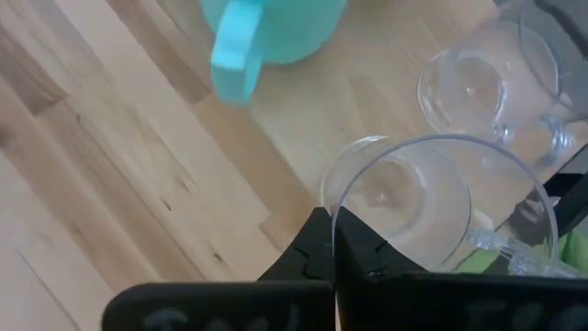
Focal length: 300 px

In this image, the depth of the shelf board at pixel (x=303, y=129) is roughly 19 centimeters.
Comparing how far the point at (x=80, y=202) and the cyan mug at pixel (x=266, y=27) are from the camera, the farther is the point at (x=80, y=202).
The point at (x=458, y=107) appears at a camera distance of 21 centimeters.
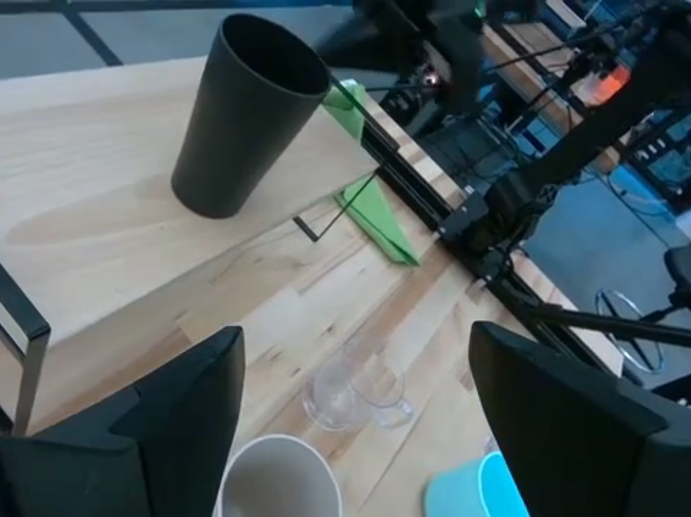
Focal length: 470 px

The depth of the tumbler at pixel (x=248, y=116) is 28 centimeters.
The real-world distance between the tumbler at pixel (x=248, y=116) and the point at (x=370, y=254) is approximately 43 centimeters.
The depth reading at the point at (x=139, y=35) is 204 centimeters.
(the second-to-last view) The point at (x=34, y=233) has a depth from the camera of 30 centimeters.
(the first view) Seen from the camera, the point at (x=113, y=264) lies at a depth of 31 centimeters.
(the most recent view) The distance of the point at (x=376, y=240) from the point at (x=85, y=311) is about 49 centimeters.
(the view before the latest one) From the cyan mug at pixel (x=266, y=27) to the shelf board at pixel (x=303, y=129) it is 7 centimeters.
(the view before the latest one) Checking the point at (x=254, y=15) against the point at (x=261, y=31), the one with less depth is the point at (x=254, y=15).
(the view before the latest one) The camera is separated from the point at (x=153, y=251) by 31 centimeters.
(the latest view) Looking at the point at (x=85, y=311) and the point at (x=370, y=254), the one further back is the point at (x=370, y=254).
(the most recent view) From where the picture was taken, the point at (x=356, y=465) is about 48 centimeters away.
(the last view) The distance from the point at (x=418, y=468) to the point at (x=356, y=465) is 8 centimeters.
